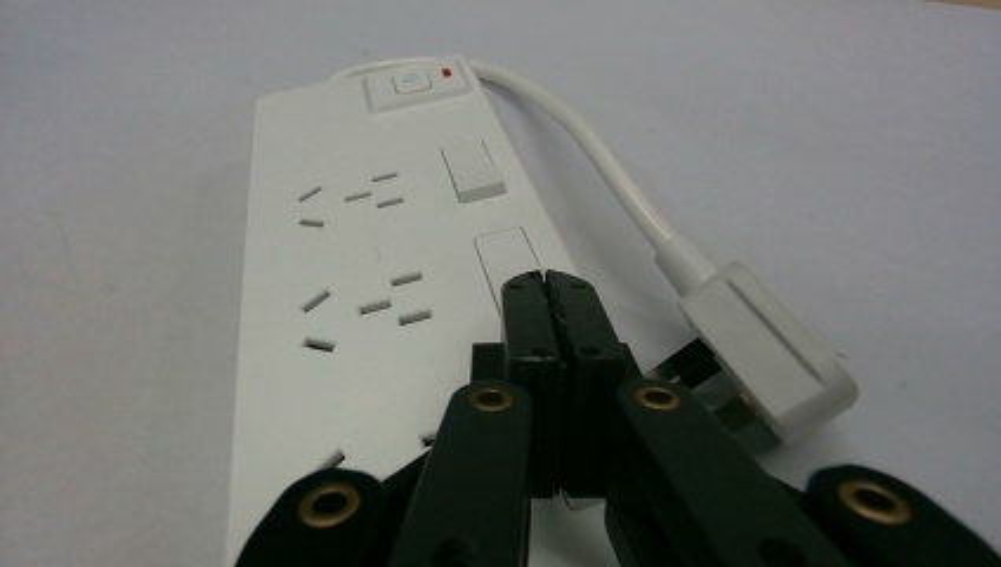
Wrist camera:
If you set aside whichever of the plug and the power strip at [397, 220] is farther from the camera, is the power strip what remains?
no
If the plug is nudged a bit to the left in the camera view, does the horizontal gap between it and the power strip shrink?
yes
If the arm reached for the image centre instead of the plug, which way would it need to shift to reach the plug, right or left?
right
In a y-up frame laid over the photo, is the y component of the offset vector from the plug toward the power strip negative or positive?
positive
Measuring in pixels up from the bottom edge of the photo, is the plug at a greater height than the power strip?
no
